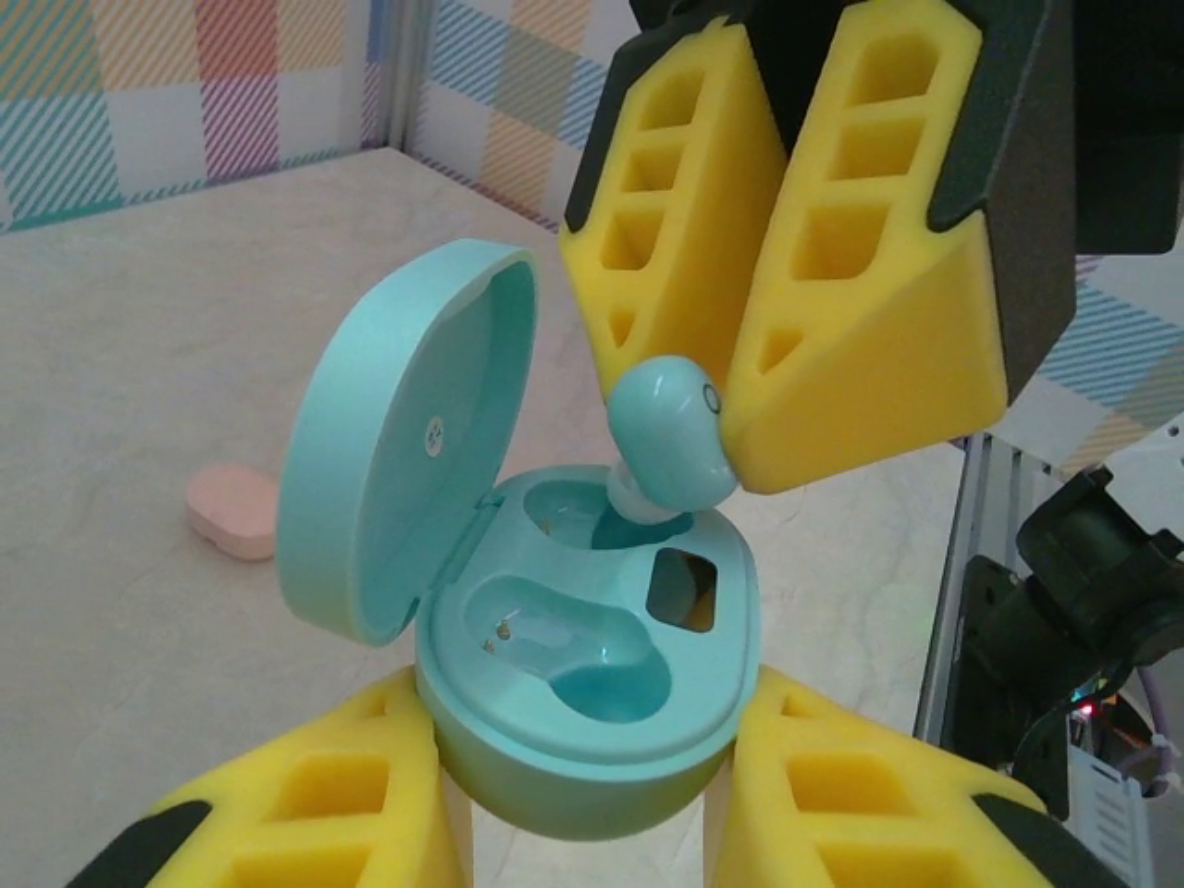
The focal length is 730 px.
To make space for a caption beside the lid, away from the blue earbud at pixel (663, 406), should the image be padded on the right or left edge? left
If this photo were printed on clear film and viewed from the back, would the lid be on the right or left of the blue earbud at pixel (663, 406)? right
